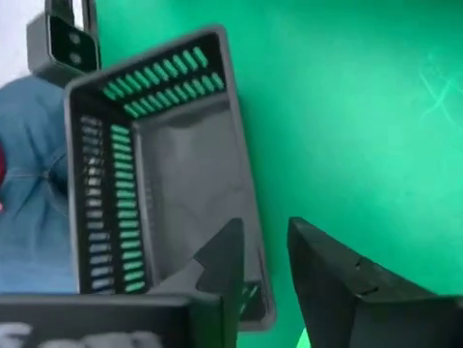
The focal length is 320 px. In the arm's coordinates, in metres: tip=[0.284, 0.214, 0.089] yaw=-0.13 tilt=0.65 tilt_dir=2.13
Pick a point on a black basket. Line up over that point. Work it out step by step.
Black basket: pixel (161, 179)
Going straight down, the gripper lands at: (315, 225)
Error right in the picture: about -0.110 m
Error up in the picture: about 0.032 m
Picture right, in the arm's axes = (cos(yaw), sin(yaw)) = (cos(-0.13), sin(-0.13)) = (0.992, -0.130)
Picture up, in the arm's axes = (-sin(yaw), cos(yaw)) = (0.130, 0.992)
Move = error right * picture right + error up * picture up = -0.110 * (0.992, -0.130) + 0.032 * (0.130, 0.992) = (-0.105, 0.046) m
Goal = tip + move = (0.284, 0.214) + (-0.105, 0.046) = (0.179, 0.260) m
Distance to move = sqrt((-0.105)^2 + 0.046^2) = 0.115 m
Lined up to begin with (within 0.02 m)? 0.115 >= 0.02, so no
